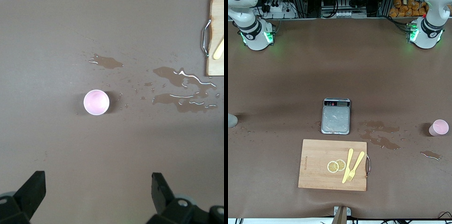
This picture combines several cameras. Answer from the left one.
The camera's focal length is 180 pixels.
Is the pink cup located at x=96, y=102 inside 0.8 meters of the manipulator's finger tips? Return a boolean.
True
